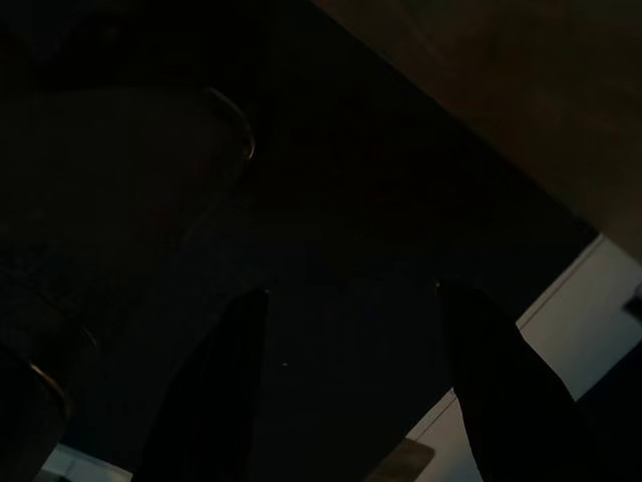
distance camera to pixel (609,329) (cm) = 75.0
